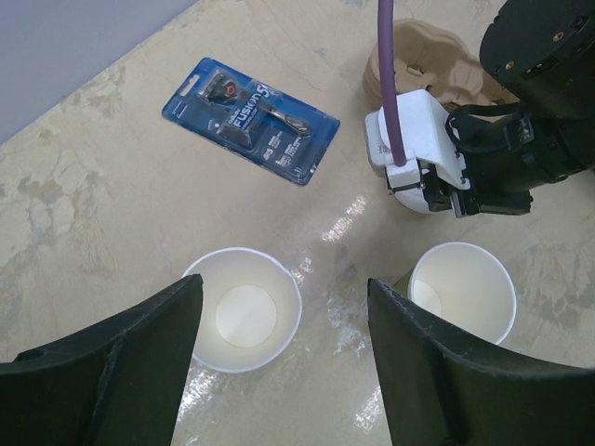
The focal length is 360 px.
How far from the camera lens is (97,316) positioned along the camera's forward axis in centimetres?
36.1

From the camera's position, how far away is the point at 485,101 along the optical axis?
0.432m

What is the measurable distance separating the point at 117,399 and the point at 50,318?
0.352 meters

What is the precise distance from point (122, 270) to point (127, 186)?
0.316 feet

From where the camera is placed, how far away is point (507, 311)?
0.293 m

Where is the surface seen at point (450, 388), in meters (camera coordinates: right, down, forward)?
(0.028, 0.031, 0.068)

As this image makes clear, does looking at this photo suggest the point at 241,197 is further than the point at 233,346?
Yes

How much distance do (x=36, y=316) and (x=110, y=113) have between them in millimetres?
239

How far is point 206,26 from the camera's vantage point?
0.483m

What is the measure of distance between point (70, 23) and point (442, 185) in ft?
1.363

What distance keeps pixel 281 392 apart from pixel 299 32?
451 mm

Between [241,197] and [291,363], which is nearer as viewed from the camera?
[291,363]

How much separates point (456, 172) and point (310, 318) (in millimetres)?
212

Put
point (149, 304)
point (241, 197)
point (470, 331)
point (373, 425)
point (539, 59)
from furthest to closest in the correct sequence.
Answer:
point (241, 197)
point (373, 425)
point (470, 331)
point (539, 59)
point (149, 304)

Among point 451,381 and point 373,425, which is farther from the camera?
point 373,425

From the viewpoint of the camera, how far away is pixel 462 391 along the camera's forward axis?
63 mm

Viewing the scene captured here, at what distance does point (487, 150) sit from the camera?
0.249 metres

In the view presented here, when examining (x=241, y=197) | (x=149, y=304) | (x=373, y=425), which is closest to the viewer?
(x=149, y=304)

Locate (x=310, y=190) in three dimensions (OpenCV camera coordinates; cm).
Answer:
(0.8, -4.1, 42.3)

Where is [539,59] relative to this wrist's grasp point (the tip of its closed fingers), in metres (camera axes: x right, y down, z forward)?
(0.117, -0.102, 0.017)

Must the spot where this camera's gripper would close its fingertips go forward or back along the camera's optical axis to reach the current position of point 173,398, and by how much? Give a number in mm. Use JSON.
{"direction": "back", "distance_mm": 34}

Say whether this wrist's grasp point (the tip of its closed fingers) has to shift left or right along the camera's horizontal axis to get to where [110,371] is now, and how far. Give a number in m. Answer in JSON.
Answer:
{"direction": "left", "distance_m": 0.033}

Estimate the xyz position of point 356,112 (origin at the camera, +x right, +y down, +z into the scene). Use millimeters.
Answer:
(68, -144, 462)

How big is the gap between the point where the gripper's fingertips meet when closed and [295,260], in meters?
0.249

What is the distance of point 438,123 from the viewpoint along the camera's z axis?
0.236 m

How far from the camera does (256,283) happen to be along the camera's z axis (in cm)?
34.6

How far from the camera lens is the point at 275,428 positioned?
0.345 metres
